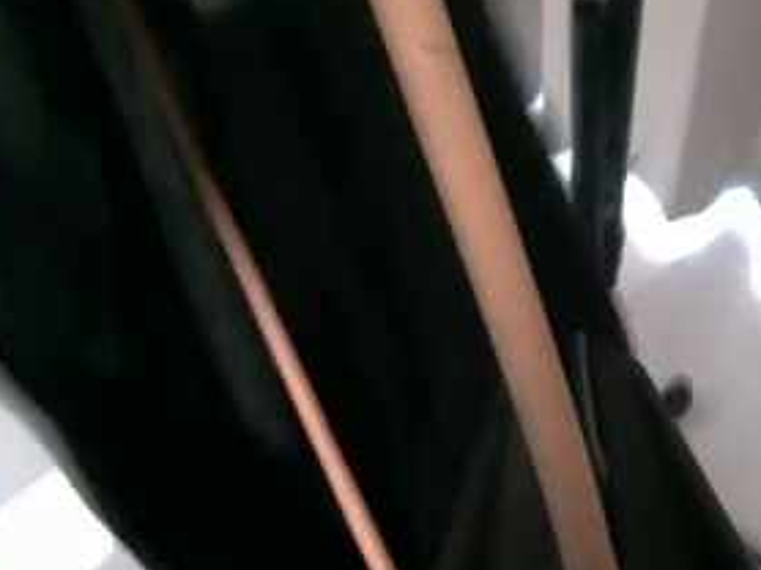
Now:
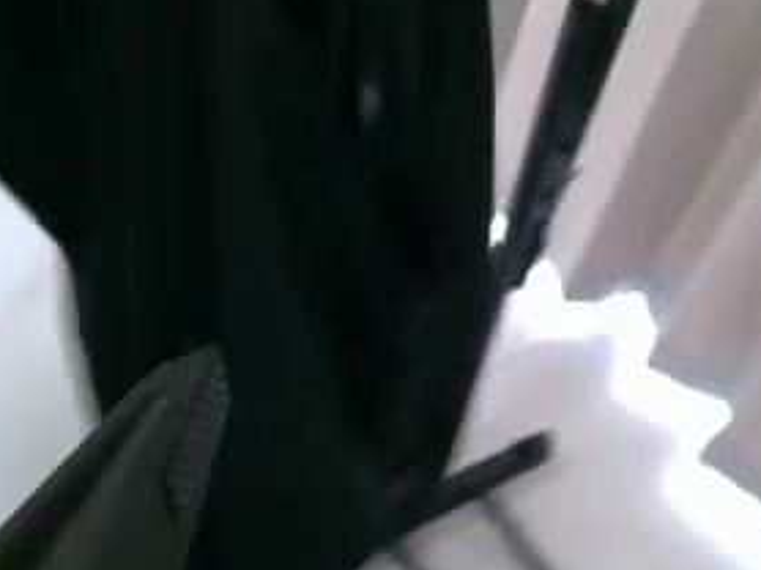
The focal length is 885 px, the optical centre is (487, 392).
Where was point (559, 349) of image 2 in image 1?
[680, 275]
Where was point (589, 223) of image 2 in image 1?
[674, 136]
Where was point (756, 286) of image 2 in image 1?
out of view
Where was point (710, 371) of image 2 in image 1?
out of view
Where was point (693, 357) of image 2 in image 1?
out of view
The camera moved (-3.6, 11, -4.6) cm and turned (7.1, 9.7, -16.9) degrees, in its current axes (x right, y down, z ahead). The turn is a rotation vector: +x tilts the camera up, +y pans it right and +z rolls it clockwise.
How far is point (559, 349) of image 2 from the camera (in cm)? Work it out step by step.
Match in image 1: (680, 275)
Lens distortion: small
Without the rotation = (680, 275) rotated by (-7.1, -9.7, 16.9) degrees = (537, 423)
Shift in y = 423 − 349 = 74 px
Pixels from centre = 423 − 392 = 31 px
Depth = (focal length × move down − pixels from centre × move ahead) ÷ shift = (885 × 11 − 31 × (-4.6)) ÷ 74 = (9735 − (-142.6)) ÷ 74 = 9877.6 ÷ 74 = 133.5 cm
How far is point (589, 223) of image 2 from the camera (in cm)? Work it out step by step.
Match in image 1: (674, 136)
Lens distortion: small
Without the rotation = (674, 136) rotated by (-7.1, -9.7, 16.9) degrees = (568, 295)
Shift in y = 295 − 223 = 72 px
Pixels from centre = 295 − 392 = -97 px
Depth = (focal length × move down − pixels from centre × move ahead) ÷ shift = (885 × 11 − (-97) × (-4.6)) ÷ 72 = (9735 − 446.2) ÷ 72 = 9288.8 ÷ 72 = 129.0 cm
